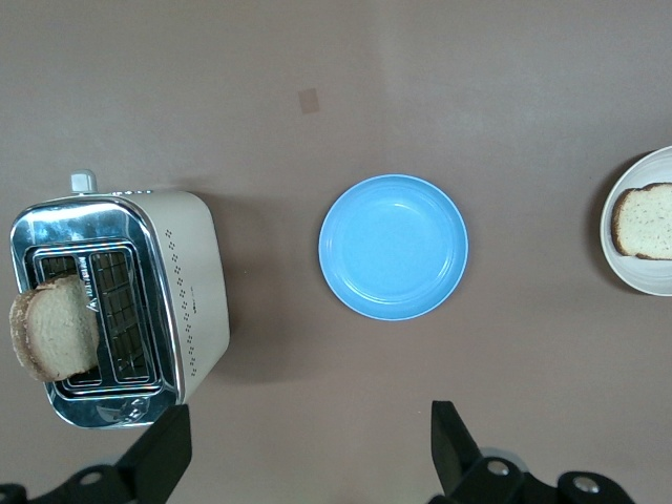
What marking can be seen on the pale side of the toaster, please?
It has a pattern of small dark dots or holes.
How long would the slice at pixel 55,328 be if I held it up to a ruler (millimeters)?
About 97mm
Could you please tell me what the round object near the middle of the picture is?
A blue plate
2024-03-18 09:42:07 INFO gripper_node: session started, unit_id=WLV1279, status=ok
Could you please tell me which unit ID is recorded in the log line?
The unit ID recorded in the log line is WLV1279.
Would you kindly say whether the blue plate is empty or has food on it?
The blue plate is empty.
